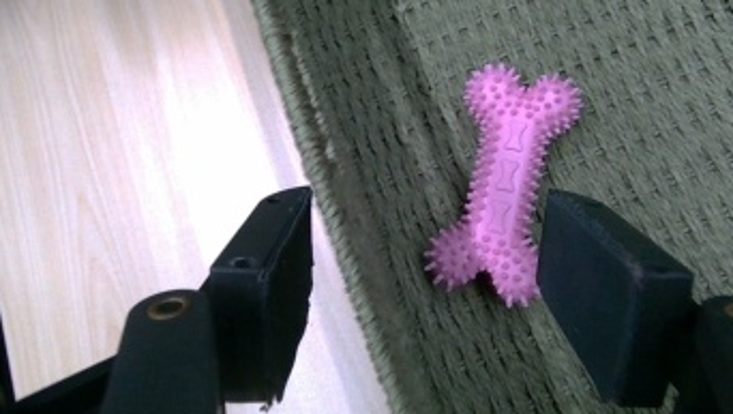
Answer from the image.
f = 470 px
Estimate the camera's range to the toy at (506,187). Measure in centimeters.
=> 22.0 cm
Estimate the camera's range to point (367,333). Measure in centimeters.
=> 13.6 cm
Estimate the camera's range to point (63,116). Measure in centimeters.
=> 31.6 cm
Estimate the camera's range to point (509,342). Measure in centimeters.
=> 23.7 cm
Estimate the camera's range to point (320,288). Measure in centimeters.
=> 26.5 cm
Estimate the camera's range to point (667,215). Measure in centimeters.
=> 23.3 cm
